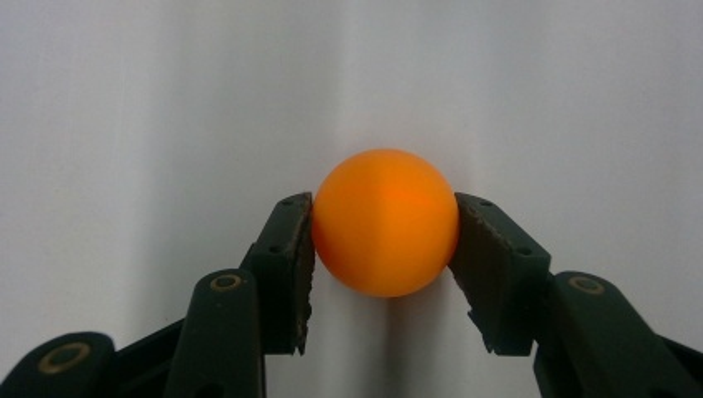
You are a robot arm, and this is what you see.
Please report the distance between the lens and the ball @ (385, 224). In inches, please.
2.9 in
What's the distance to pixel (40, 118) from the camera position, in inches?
5.7 in
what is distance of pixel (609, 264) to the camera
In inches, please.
4.6 in
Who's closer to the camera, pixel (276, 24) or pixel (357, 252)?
pixel (357, 252)
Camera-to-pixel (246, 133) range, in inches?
5.3 in
